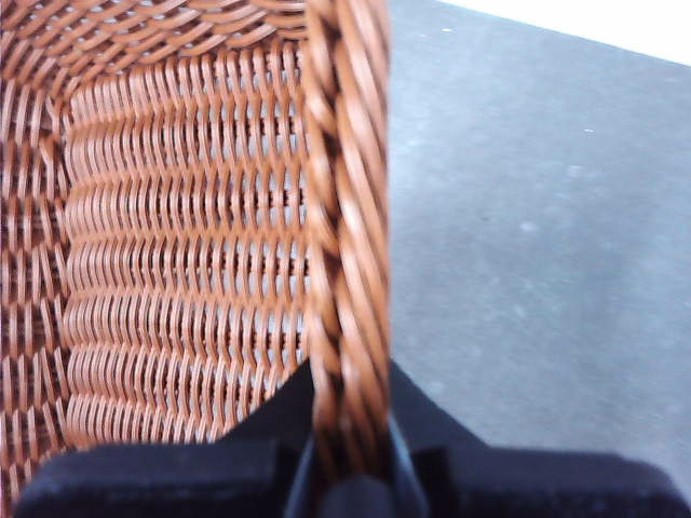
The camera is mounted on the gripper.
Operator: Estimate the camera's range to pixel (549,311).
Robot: 429 mm
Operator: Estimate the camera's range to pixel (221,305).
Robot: 187 mm
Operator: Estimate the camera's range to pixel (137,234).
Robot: 208 mm
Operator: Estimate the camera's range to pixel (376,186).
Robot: 83 mm
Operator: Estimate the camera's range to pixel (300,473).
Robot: 71 mm
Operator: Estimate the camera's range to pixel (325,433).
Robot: 87 mm
